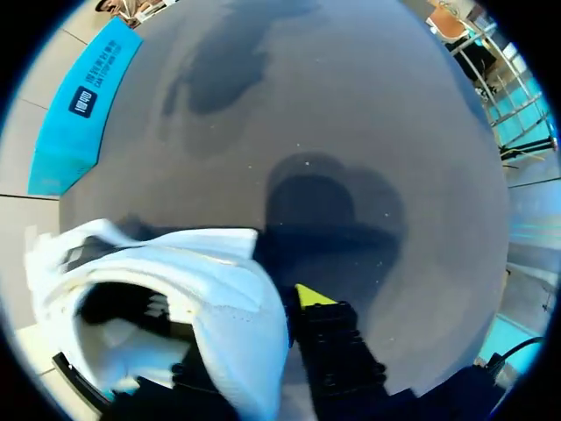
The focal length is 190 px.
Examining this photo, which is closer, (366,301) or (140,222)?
(366,301)

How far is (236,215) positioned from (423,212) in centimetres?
16.9

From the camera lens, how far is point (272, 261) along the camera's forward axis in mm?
149

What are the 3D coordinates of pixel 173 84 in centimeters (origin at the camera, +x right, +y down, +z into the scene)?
(-14.1, -17.3, 17.1)

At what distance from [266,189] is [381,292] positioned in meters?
0.14

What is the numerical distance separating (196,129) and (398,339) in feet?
0.99

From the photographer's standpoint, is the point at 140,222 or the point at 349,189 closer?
the point at 349,189

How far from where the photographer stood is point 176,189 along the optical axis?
16.3 cm

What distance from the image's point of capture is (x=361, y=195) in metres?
0.14

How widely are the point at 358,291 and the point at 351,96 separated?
0.18 metres

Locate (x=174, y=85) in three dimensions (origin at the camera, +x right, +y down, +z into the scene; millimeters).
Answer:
(-136, -169, 170)

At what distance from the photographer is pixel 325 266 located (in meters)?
0.14

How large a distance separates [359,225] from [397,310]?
0.10 metres

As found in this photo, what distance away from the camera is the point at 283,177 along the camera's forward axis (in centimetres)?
14.9

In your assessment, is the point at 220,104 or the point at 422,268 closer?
the point at 422,268

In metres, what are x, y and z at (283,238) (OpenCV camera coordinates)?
(0.004, 0.019, 0.148)

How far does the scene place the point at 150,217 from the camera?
0.17 meters

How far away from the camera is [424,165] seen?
131 millimetres

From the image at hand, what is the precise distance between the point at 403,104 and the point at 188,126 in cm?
22.6

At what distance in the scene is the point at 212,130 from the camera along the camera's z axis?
15.9 centimetres

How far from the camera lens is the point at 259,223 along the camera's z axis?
0.494 ft
